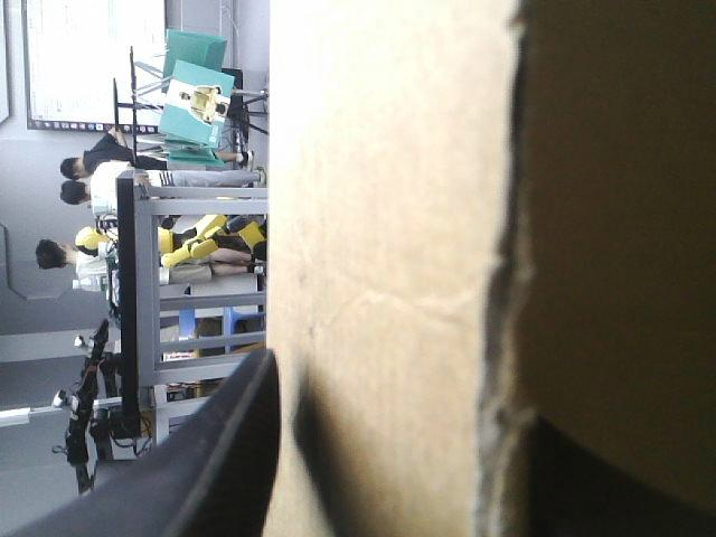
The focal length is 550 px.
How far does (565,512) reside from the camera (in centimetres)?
6.1

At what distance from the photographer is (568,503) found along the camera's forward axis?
63 mm

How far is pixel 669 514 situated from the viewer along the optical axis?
2.40 inches

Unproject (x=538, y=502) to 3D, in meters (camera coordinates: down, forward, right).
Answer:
(0.030, 0.064, 0.021)

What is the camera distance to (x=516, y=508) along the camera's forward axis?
6.7 cm

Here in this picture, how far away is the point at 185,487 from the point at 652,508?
0.054 m

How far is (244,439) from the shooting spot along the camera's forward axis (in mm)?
87

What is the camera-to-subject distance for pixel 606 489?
6.7 cm

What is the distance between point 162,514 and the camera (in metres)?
0.062

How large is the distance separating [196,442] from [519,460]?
0.147ft

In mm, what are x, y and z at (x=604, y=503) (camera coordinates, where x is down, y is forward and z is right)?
(30, 64, 29)

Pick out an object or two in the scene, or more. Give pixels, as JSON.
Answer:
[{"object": "board", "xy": [379, 280]}]

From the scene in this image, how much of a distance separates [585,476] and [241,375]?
0.192 feet

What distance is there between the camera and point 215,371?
8.100 ft
